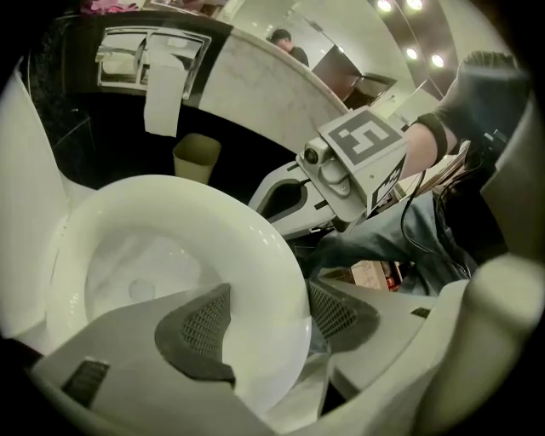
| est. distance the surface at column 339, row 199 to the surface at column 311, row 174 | 4.3 cm. |
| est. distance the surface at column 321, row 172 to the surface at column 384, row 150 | 6.2 cm. |
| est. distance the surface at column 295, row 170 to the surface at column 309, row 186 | 3.0 cm. |
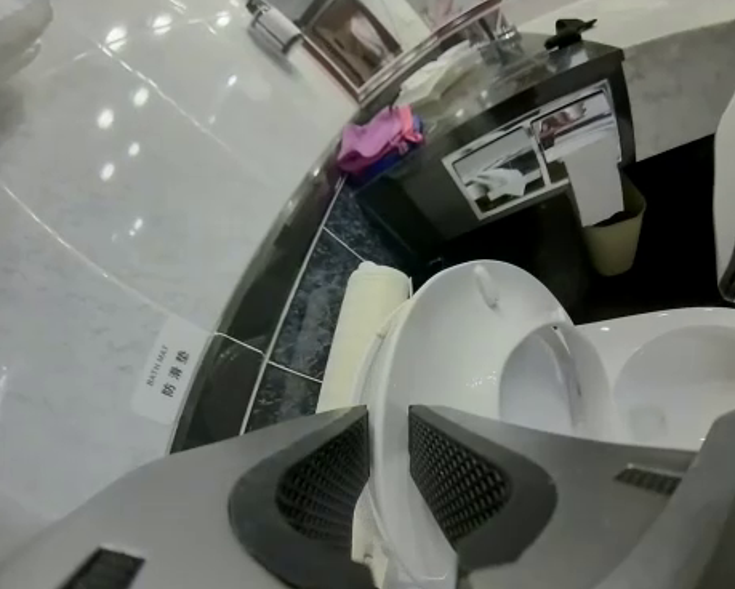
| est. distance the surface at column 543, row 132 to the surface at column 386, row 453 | 47.0 cm. |
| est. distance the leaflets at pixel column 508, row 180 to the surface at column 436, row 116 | 20.2 cm. |
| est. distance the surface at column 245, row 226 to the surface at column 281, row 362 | 17.8 cm. |
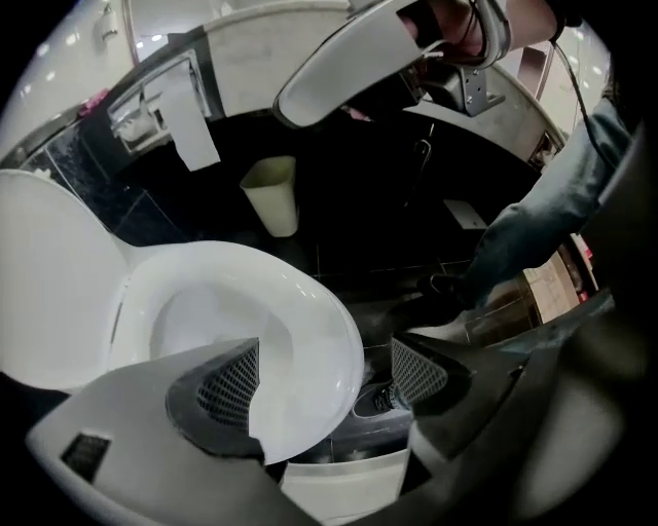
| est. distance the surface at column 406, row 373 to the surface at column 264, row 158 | 85.8 cm. |
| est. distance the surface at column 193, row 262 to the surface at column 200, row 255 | 2.2 cm. |
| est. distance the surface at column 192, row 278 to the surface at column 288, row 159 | 65.5 cm. |
